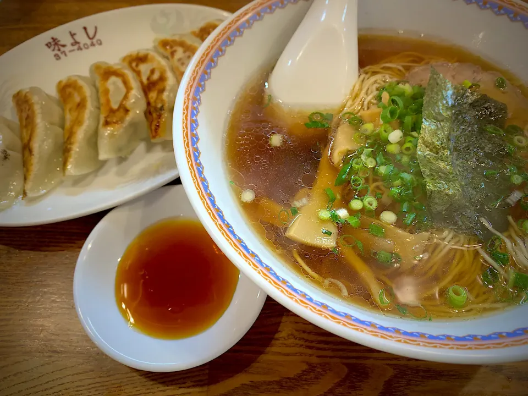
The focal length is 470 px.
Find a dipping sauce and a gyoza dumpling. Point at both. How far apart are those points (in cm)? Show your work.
Dipping sauce: at (174, 280), depth ≈ 27.2 cm
Gyoza dumpling: at (40, 139), depth ≈ 30.2 cm
Gap in the image plane ≈ 12.5 cm
Depth gap = 30.2 − 27.2 = 3.0 cm
Straight-line distance = √(gap in the image plane² + depth gap²) = √(12.5² + 3.0²) = 12.9 cm
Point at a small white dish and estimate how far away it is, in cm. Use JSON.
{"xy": [104, 296], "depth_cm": 26.2}
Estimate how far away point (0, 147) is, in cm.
29.5
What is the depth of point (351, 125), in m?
0.253
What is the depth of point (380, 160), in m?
0.234
